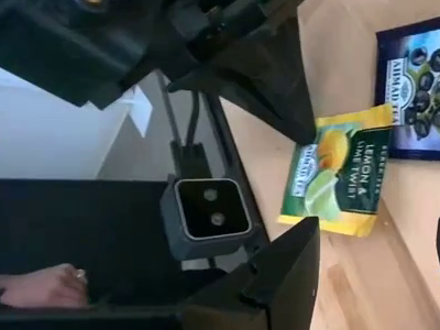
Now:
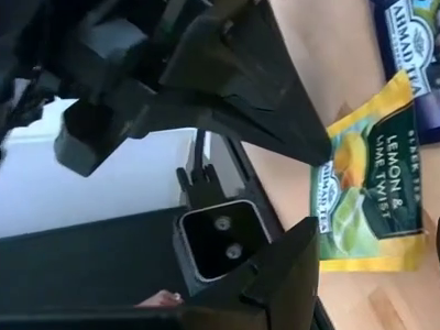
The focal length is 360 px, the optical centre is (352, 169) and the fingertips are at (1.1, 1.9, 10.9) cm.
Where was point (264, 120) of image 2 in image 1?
[275, 102]
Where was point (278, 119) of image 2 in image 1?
[287, 104]
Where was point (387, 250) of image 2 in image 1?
[345, 220]
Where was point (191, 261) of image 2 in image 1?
[182, 220]
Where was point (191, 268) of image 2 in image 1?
[181, 226]
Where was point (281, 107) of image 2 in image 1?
[290, 95]
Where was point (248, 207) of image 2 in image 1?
[231, 185]
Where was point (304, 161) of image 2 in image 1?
[291, 138]
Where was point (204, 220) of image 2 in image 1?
[194, 189]
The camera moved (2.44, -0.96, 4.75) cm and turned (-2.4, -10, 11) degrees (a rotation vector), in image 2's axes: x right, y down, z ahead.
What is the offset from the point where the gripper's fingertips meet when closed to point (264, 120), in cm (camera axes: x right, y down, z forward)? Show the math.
Same point in image 1: (275, 102)
Lens distortion: small
With the camera's turn undone = (275, 102) rotated by (2.4, 10, -11) degrees = (326, 98)
Shift in x = 326 - 264 = 62 px
Pixels from centre = 326 - 352 = -26 px
Depth = (focal length * move right - pixels from centre * move ahead) / shift = (360 * 2.44 - (-26) * 4.75) / 62 = (878.4 - (-123.5)) / 62 = 1001.9 / 62 = 16.2 cm
Right of the camera = (x - centre x) * depth / focal length = (264 - 352) * 16.2 / 360 = -4.0 cm
Down from the camera = (y - centre y) * depth / focal length = (120 - 169) * 16.2 / 360 = -2.2 cm
Offset = (right, down, depth) - fingertips = (-4.0, -2.2, 16.2) - (1.1, 1.9, 10.9) = (-5.1, -4.1, 5.3) cm
Would the fingertips close on that exact spot? no
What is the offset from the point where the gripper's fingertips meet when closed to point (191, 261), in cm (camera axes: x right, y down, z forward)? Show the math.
Same point in image 1: (182, 220)
Lens distortion: small
With the camera's turn undone = (182, 220) rotated by (2.4, 10, -11) degrees = (264, 226)
Shift in x = 264 - 191 = 73 px
Pixels from centre = 264 - 352 = -88 px
Depth = (focal length * move right - pixels from centre * move ahead) / shift = (360 * 2.44 - (-88) * 4.75) / 73 = (878.4 - (-418)) / 73 = 1296.4 / 73 = 17.8 cm
Right of the camera = (x - centre x) * depth / focal length = (191 - 352) * 17.8 / 360 = -8.0 cm
Down from the camera = (y - centre y) * depth / focal length = (261 - 169) * 17.8 / 360 = 4.5 cm
Offset = (right, down, depth) - fingertips = (-8.0, 4.5, 17.8) - (1.1, 1.9, 10.9) = (-9.1, 2.6, 6.9) cm
Would the fingertips close on that exact spot? no
